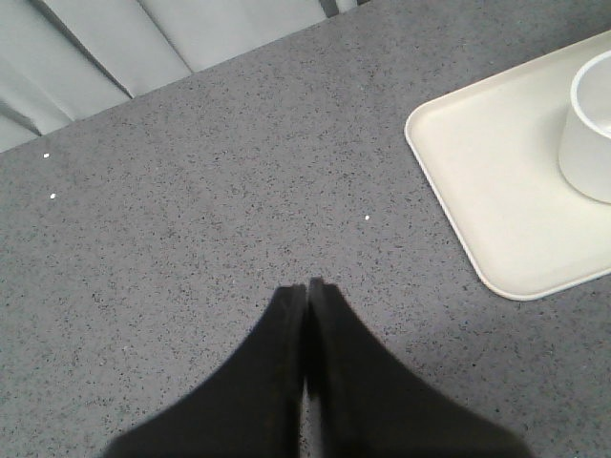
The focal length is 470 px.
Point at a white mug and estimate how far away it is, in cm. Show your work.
Position in the image: (584, 156)
Opposite edges: (584, 64), (584, 194)
Span in pixels = 194 - 64 = 130 px
Real span ≈ 10.3 cm
Depth = focal length × real span / span in pixels = 470 × 10.3 / 130 = 37.2 cm
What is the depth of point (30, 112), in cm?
61.5
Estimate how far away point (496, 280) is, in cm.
37.7
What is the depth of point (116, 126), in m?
0.61
